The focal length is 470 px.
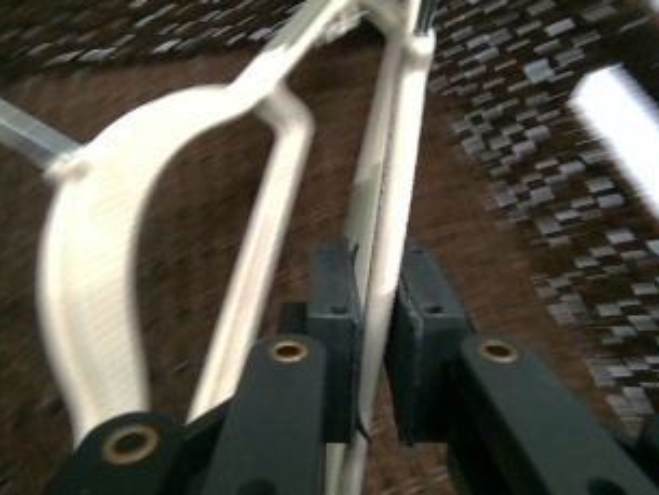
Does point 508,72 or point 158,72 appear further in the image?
point 158,72

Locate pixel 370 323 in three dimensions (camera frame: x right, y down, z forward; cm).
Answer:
(0.8, 1.4, 8.7)

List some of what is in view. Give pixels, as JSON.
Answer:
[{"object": "hanger", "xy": [379, 186]}]

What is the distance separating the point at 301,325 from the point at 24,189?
20.1 cm

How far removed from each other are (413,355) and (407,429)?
1.3 cm

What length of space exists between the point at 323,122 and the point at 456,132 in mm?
80

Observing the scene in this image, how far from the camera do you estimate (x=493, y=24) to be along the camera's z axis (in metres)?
0.239

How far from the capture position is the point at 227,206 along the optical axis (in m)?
0.235

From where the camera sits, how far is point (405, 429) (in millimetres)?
81

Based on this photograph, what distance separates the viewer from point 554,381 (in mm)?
65

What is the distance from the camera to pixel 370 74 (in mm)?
295

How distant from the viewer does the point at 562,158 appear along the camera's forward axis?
0.218 m

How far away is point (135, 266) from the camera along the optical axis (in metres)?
0.214

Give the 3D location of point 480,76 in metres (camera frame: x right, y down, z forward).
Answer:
(0.082, -0.092, 0.255)

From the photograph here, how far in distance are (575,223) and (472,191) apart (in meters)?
0.060

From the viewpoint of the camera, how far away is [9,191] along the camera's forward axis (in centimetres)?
21.9

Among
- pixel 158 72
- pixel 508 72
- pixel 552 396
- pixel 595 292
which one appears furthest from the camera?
pixel 158 72

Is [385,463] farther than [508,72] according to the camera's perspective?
No
